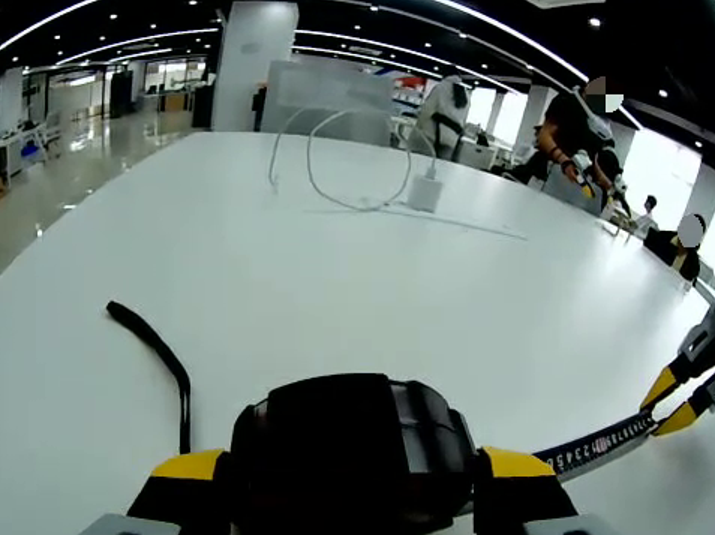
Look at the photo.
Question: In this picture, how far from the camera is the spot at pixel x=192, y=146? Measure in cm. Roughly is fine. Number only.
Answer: 70

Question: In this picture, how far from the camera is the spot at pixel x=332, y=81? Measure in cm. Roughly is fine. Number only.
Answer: 103

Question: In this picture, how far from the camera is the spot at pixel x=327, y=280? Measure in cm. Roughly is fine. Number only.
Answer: 28

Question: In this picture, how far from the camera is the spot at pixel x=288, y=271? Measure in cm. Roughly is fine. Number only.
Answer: 29

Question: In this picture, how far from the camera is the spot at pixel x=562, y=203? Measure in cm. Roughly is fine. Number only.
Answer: 118

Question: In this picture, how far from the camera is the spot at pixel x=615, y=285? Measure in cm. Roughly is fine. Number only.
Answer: 48

